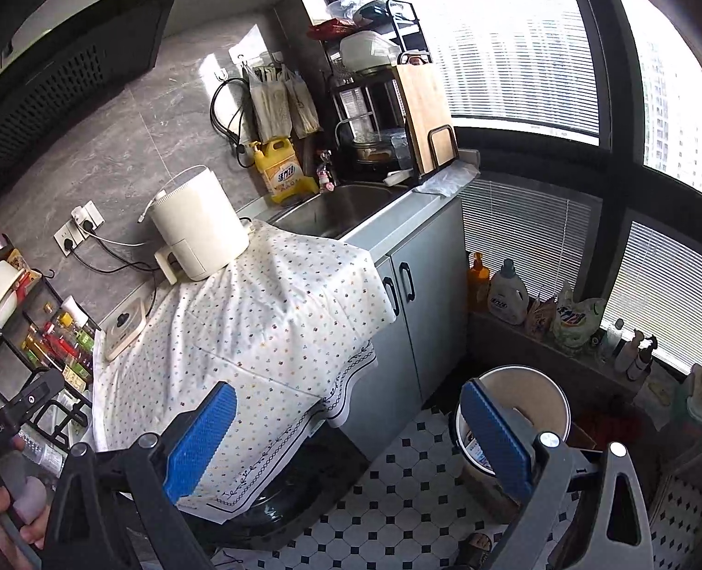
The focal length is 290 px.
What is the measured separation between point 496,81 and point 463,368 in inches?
46.40

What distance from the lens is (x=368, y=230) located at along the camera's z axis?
0.636 metres

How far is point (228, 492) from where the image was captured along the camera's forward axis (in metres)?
0.464

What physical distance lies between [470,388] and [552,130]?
2.742ft

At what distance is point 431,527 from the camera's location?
30.02 inches

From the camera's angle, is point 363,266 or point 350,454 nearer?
point 363,266

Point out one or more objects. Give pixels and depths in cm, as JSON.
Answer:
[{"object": "cabinet", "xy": [421, 307], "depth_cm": 81.1}, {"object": "bin", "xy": [528, 400], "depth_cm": 52.7}, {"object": "tiled floor", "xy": [394, 506], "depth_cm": 87.8}]

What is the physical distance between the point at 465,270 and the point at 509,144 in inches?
17.89

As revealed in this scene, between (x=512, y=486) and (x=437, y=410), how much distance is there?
1.263 metres

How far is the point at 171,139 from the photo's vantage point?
27.15 inches

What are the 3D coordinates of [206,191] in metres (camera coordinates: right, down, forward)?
(-0.356, -0.238, 0.616)

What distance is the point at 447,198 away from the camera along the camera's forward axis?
0.694 metres

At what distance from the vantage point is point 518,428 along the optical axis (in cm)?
6.9

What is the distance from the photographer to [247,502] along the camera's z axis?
1.674ft

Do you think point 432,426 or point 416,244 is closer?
point 416,244

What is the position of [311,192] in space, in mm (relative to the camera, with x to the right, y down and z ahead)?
(-135, -322, 948)

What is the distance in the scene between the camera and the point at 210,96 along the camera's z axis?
71.1cm

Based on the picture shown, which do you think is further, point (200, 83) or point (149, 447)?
point (200, 83)
